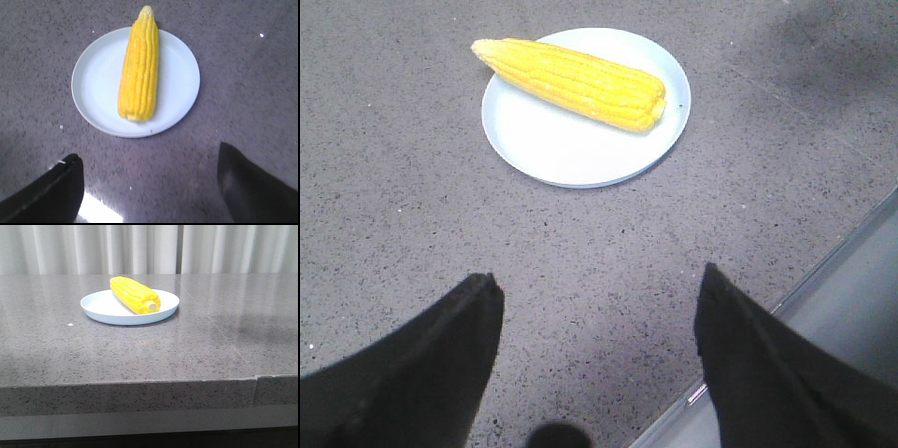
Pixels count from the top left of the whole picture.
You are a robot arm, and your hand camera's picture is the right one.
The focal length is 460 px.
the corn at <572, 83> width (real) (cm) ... 4.6
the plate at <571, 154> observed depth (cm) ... 39.0
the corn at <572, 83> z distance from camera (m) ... 0.378
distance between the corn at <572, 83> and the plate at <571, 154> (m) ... 0.058
